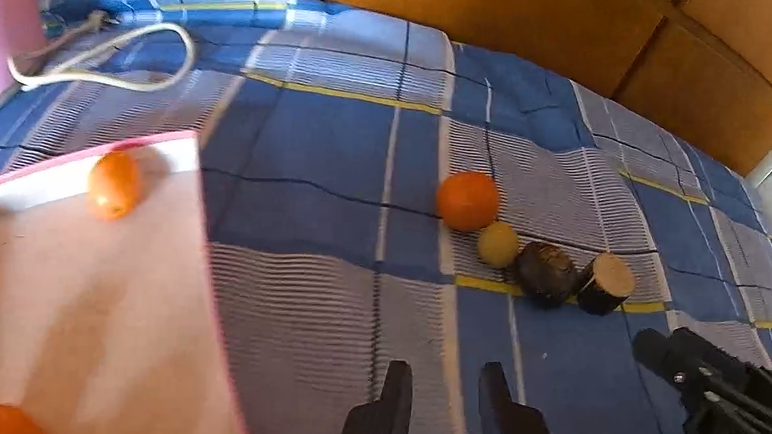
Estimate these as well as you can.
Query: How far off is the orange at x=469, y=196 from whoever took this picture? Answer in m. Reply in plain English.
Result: About 0.230 m from the camera.
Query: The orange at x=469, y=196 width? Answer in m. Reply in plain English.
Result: Close to 0.038 m.
